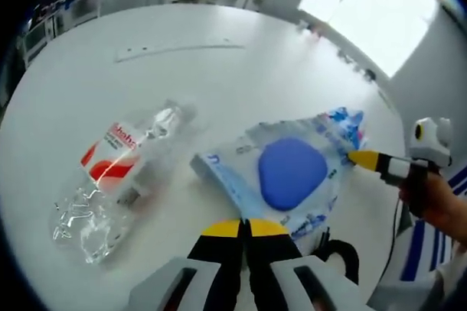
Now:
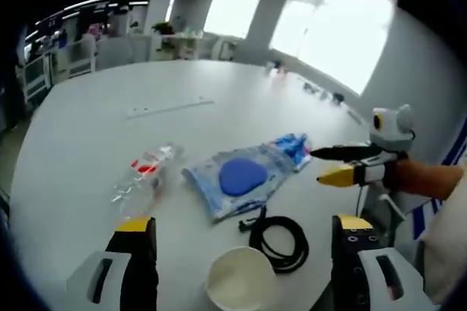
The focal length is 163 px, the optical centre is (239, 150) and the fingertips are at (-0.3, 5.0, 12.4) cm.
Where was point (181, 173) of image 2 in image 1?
[191, 163]
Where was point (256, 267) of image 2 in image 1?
out of view
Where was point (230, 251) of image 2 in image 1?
out of view
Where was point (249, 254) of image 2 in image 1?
out of view
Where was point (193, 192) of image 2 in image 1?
[211, 202]
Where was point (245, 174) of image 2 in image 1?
[301, 167]
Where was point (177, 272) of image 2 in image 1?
out of view
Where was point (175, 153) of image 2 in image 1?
[180, 121]
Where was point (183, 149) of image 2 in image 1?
[195, 112]
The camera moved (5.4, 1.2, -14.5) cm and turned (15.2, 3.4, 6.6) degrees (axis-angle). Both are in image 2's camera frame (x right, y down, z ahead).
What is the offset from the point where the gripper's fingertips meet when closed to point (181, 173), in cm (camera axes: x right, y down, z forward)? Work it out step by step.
Match in image 1: (191, 163)
Lens distortion: small
Corrected for the turn = (191, 163) rotated by (-15.2, -3.4, -6.6) degrees = (181, 216)
Shift in y = 216 - 173 = 43 px
Pixels from centre = 216 - 150 = 66 px
Depth = (focal length * move down - pixels from centre * move ahead) / shift = (163 * 1.2 - 66 * (-14.5)) / 43 = (195.6 - (-957)) / 43 = 1152.6 / 43 = 26.8 cm
Right of the camera: about -10.0 cm
Down from the camera: about 3.9 cm
Offset = (right, down, depth) - fingertips = (-10.0, 3.9, 26.8) - (-0.3, 5.0, 12.4) = (-9.7, -1.1, 14.4) cm
Between the fingers? no
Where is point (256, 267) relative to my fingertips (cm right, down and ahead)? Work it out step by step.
Match in image 1: out of view, so can't triangulate
Depth by eye: about 13.2 cm
Right of the camera: about 1.7 cm
Down from the camera: about 11.7 cm
Offset = (right, down, depth) - fingertips = (1.7, 11.7, 13.2) - (-0.3, 5.0, 12.4) = (2.0, 6.7, 0.8) cm
Between the fingers? no
